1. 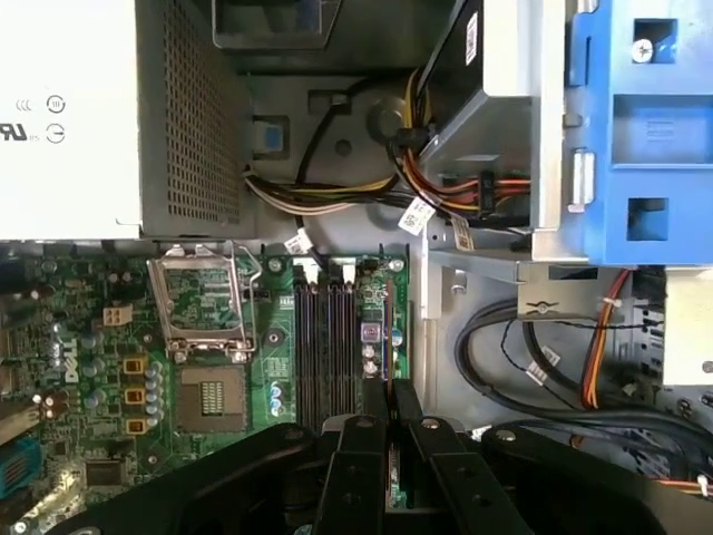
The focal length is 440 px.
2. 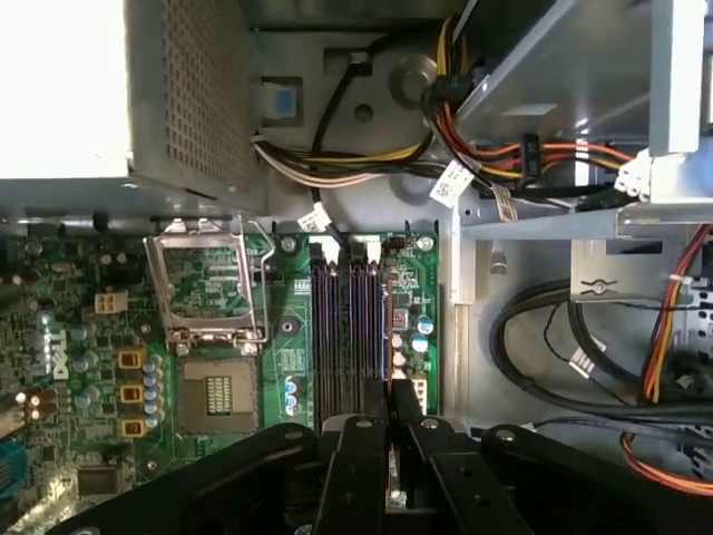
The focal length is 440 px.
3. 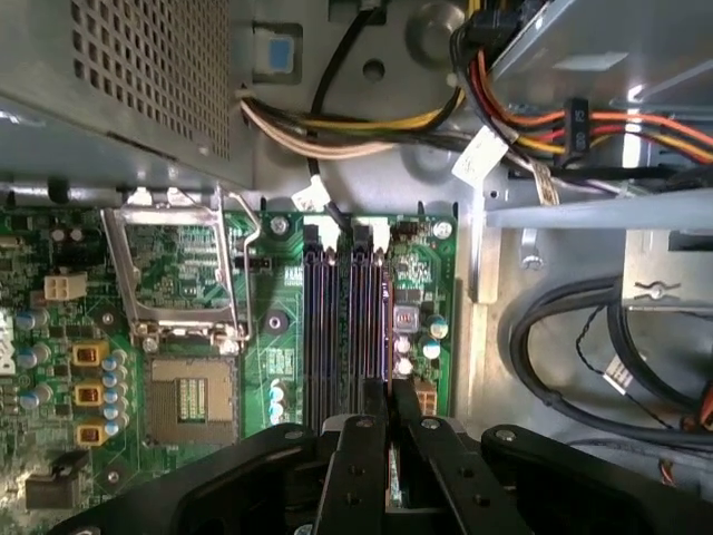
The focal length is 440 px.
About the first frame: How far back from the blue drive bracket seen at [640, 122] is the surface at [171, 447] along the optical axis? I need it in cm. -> 15.4
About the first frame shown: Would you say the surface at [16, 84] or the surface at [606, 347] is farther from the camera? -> surface at [606, 347]
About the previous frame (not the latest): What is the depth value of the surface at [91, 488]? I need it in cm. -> 23.7
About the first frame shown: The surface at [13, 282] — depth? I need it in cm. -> 24.5
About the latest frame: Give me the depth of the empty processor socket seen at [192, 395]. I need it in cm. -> 20.1
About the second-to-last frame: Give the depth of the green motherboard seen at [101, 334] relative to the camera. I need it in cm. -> 23.2
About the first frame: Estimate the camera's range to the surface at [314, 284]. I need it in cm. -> 25.1
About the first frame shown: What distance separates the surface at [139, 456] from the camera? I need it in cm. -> 26.8
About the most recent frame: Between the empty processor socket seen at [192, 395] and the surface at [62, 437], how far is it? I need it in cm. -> 6.4
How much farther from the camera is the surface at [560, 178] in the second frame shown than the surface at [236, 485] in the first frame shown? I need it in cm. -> 14.7
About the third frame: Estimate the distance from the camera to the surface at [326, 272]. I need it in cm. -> 19.2
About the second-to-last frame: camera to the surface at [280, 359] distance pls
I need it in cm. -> 23.6
